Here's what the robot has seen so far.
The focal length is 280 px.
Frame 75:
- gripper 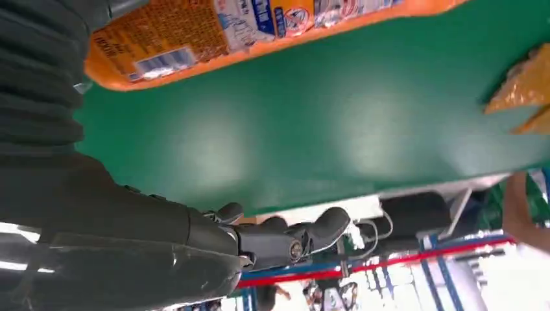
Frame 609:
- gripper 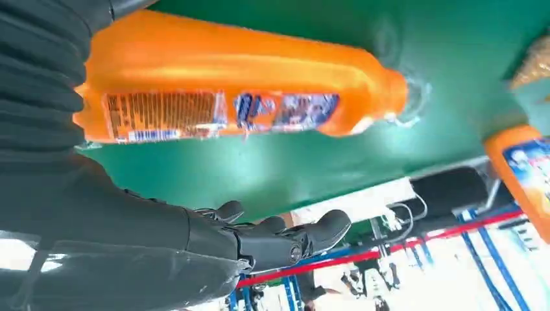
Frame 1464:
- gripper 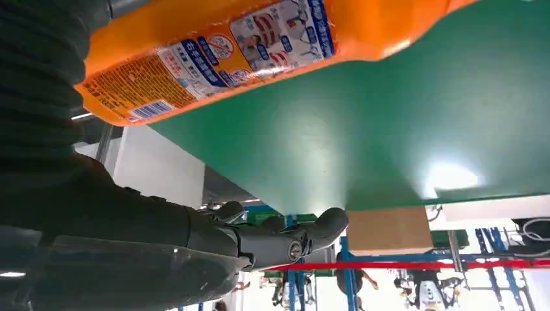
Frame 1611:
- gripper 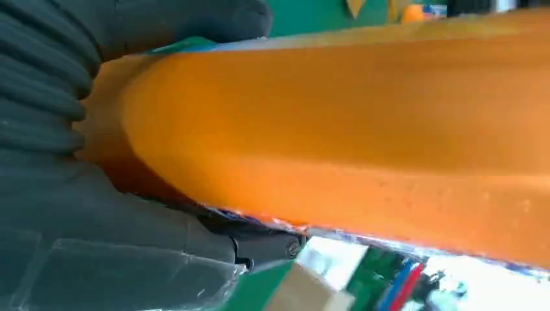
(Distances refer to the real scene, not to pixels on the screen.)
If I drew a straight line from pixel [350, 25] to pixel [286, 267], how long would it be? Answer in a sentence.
Measured in 3D, the distance from pixel [350, 25] to pixel [286, 267] is 47 centimetres.
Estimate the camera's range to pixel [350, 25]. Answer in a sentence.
Seen from the camera, pixel [350, 25] lies at a depth of 42 centimetres.
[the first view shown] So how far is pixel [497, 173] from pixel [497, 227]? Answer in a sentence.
Going straight from pixel [497, 173] to pixel [497, 227] covers 206 centimetres.
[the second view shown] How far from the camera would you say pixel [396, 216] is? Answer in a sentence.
Pixel [396, 216] lies at roughly 78 centimetres from the camera.
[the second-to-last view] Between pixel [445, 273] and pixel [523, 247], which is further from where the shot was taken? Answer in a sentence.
Of pixel [523, 247] and pixel [445, 273], the one farther from the camera is pixel [445, 273].
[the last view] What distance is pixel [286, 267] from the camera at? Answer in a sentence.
The depth of pixel [286, 267] is 59 centimetres.
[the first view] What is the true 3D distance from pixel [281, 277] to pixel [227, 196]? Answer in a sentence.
Between pixel [281, 277] and pixel [227, 196], the distance is 191 centimetres.
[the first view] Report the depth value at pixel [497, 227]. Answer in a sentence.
Along the camera's viewing axis, pixel [497, 227] is 224 centimetres out.
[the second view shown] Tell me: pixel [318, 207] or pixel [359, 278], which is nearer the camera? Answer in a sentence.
Of pixel [318, 207] and pixel [359, 278], the lower depth value goes to pixel [318, 207].
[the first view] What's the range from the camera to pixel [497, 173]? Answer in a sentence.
The depth of pixel [497, 173] is 68 centimetres.
